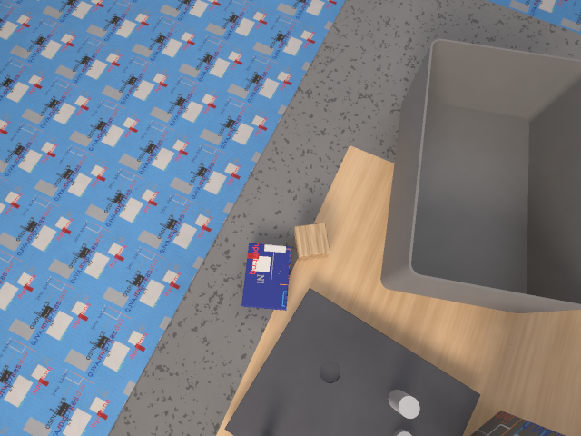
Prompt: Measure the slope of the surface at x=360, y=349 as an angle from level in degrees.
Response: 0

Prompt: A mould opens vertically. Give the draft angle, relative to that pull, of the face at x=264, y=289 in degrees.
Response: 90

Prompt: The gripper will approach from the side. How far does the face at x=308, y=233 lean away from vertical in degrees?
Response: 90

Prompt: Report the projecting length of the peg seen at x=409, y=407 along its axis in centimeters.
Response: 3.1

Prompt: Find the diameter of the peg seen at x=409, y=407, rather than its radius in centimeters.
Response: 1.5

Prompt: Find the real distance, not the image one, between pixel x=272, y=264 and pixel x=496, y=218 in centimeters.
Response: 21.2

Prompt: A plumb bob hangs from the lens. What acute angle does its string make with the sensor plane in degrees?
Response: 74

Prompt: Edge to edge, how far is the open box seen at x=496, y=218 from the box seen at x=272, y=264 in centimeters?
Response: 8.2

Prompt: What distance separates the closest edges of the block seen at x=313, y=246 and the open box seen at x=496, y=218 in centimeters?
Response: 4.9

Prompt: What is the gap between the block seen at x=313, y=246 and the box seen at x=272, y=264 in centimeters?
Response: 0.5

